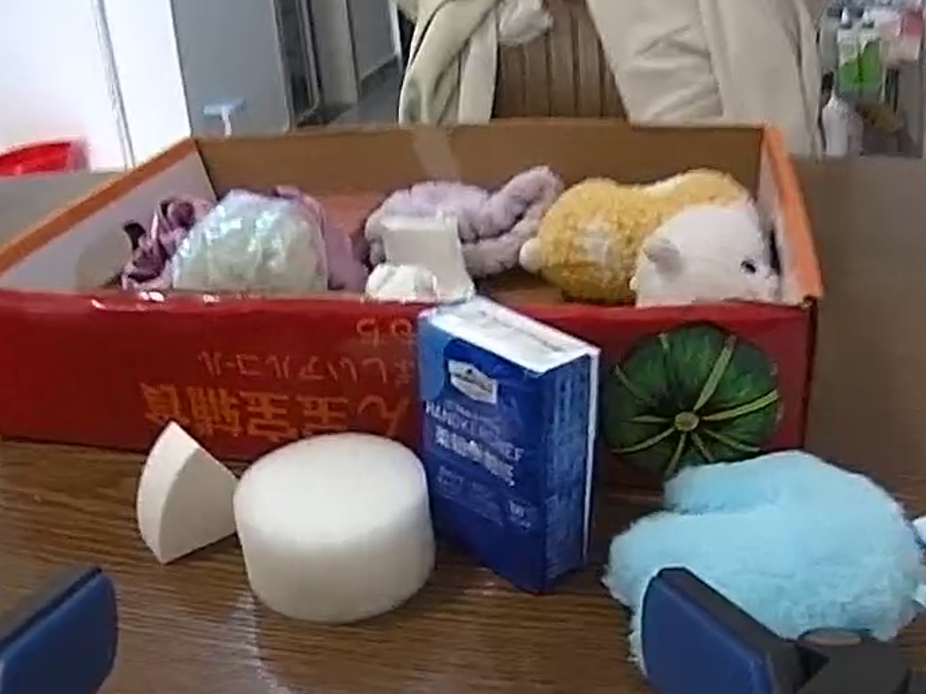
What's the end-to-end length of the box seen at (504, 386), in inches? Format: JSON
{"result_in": 3.1}
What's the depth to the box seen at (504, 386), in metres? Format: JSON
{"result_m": 0.263}
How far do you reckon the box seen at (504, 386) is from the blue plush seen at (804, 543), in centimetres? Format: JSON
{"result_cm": 8.8}
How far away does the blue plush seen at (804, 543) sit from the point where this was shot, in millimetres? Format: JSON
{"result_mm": 232}
